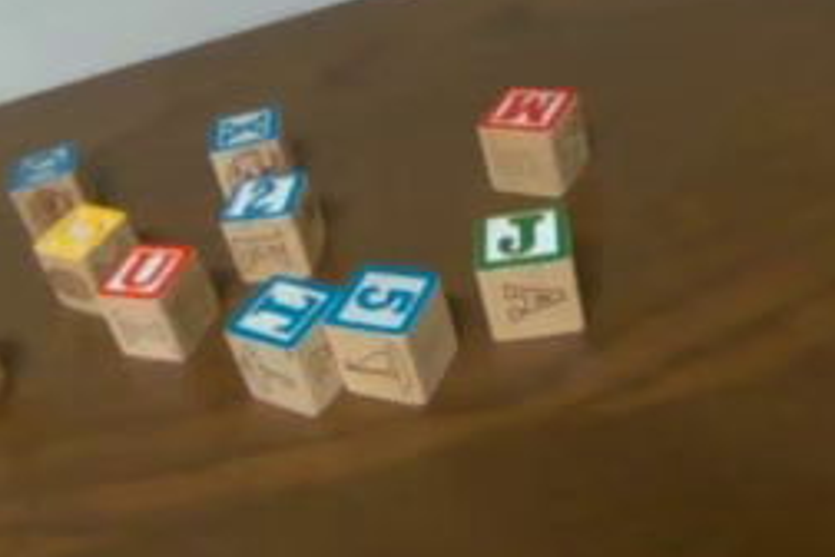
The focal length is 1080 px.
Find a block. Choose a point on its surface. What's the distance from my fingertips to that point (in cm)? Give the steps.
Where the fingertips would meet: pixel (299, 543), depth ≈ 9.5 cm
Block: pixel (535, 147), depth ≈ 40.3 cm
Ahead = object depth − fingertip depth = 40.3 − 9.5 = 30.8 cm
Right of the fingertips ≈ 8.8 cm
Down from the fingertips ≈ -3.5 cm
Straight-line distance = √(ahead² + right² + down²) = √(30.8² + 8.8² + (-3.5)²) = 32.2 cm
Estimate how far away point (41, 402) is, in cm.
39.5
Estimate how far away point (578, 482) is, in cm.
29.8
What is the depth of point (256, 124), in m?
0.46
